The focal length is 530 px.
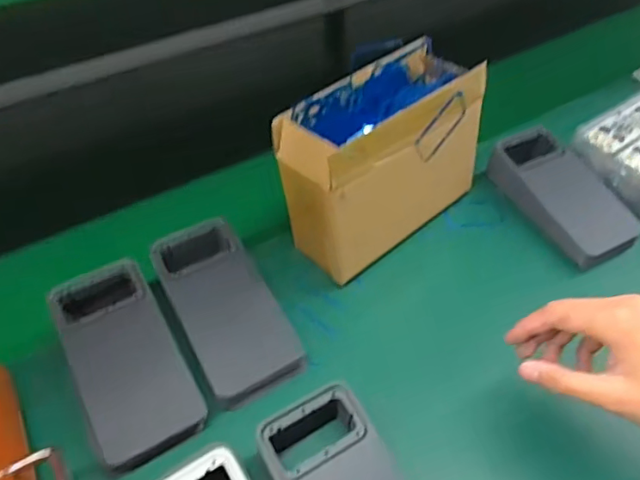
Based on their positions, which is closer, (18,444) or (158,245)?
(18,444)

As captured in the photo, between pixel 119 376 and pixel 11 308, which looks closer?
pixel 119 376

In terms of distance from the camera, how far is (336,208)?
43.0 centimetres

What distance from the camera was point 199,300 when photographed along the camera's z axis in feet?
1.516

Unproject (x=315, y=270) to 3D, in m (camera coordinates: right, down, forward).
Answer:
(-0.004, 0.029, 0.508)

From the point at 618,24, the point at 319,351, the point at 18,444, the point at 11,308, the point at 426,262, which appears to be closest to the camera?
the point at 18,444

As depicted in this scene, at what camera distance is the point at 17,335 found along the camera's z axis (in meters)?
0.591

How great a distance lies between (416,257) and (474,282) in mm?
62

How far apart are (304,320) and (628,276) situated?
316 mm

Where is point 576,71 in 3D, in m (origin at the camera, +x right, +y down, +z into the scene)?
(0.400, -0.262, 0.807)

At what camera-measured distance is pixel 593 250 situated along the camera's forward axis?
489 mm

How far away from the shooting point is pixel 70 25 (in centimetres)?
142.1

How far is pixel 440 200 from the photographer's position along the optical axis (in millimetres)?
541

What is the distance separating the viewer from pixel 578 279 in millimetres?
503

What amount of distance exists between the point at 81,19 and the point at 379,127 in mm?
1304

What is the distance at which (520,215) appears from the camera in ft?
1.789

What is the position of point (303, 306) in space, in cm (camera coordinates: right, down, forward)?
(-1.5, 6.1, 48.6)

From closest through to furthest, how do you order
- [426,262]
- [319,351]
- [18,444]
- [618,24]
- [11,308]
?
[18,444] < [319,351] < [426,262] < [11,308] < [618,24]

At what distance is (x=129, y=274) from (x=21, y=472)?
0.541 ft

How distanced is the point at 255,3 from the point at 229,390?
4.575ft

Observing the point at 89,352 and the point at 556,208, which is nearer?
the point at 89,352

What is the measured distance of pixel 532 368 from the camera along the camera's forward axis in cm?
34.7

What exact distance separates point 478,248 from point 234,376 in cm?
27.3
